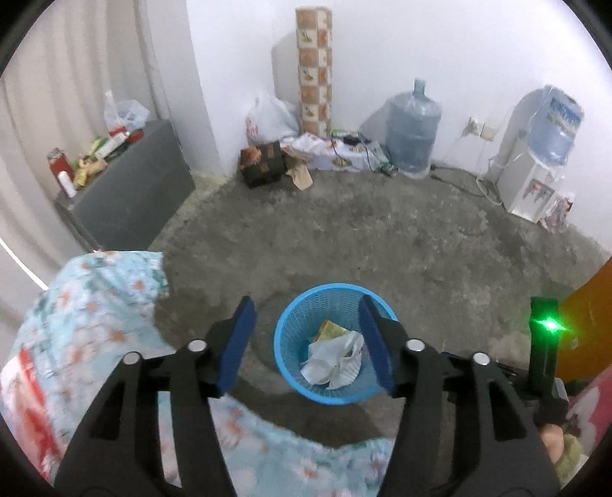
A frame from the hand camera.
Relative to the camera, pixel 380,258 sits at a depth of 31.3 inches.
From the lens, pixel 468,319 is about 24.7 inches away.
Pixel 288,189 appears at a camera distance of 41.0 inches.
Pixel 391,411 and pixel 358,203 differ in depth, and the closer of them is pixel 391,411.
